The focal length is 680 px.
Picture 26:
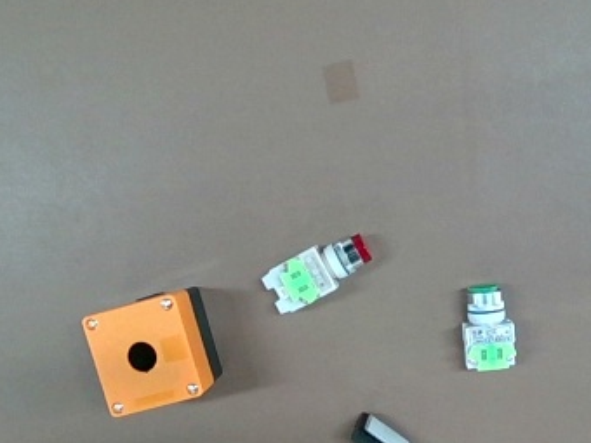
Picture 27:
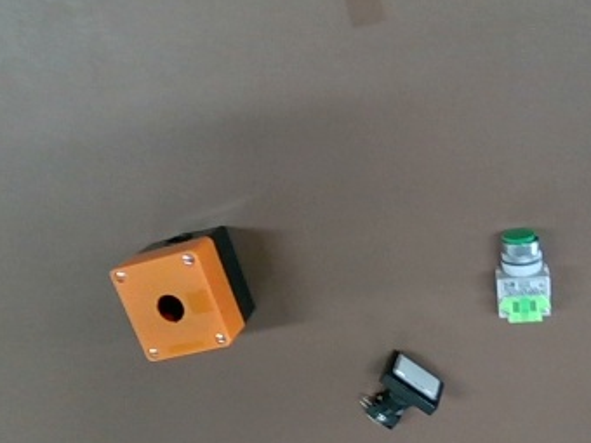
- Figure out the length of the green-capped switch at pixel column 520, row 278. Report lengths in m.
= 0.068
